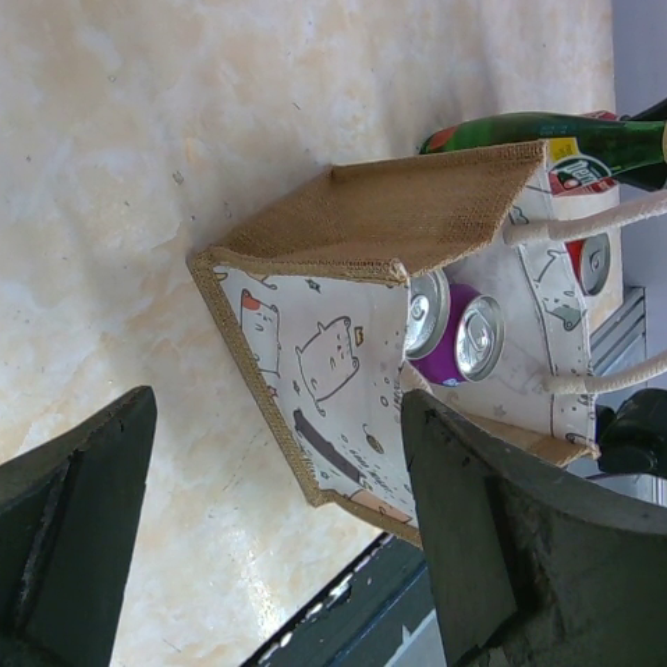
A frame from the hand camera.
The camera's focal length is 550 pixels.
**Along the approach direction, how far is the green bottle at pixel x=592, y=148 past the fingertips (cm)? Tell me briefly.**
Close to 24.2cm.

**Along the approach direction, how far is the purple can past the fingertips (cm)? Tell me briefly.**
Close to 12.0cm.

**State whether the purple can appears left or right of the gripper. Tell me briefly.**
Right, I think.

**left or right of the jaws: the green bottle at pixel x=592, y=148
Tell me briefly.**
Right, judging by the image.

